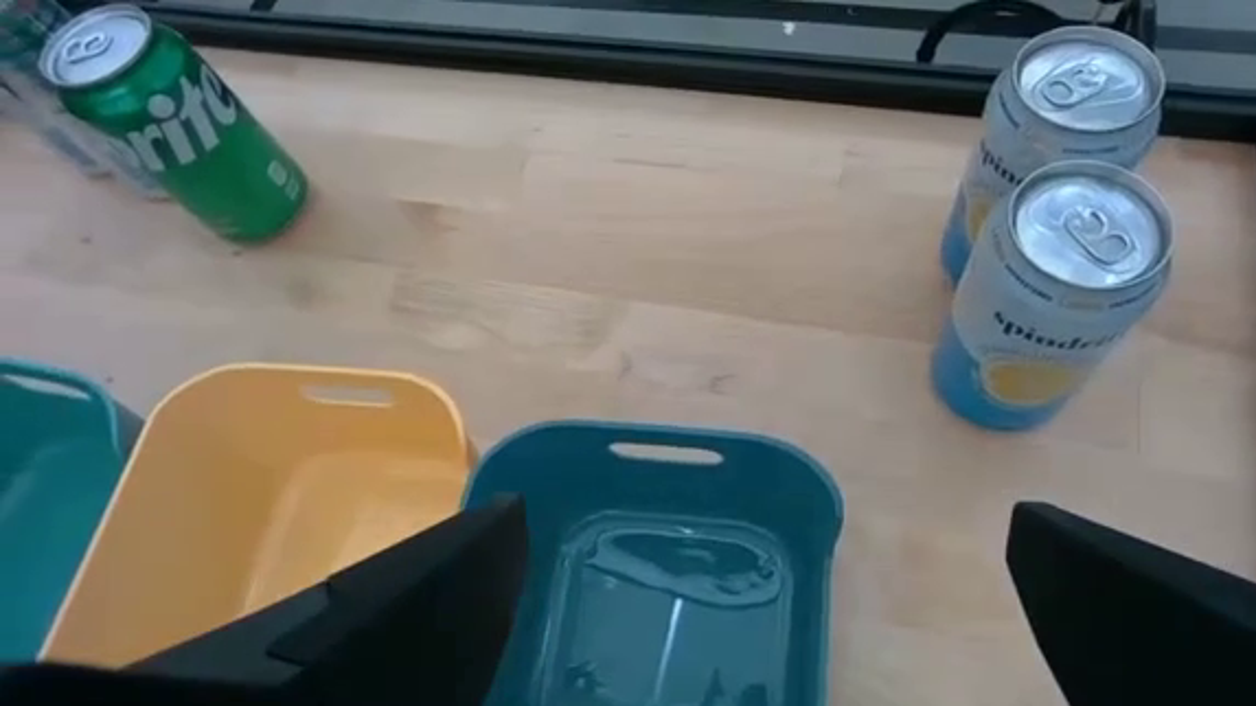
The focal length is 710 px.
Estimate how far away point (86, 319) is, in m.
0.430
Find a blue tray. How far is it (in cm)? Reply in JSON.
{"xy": [654, 693], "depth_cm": 30.7}
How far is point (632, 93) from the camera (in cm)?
46.0
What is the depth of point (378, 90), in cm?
48.6
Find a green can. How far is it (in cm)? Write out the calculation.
Location: (134, 80)
Edges: (141, 166), (216, 76)
Apparent span = sqrt((216 - 141)^2 + (166 - 76)^2) = 117 px
Physical span ≈ 6.1 cm
Depth = focal length * physical span / apparent span = 710 * 6.1 / 117 = 37.0 cm
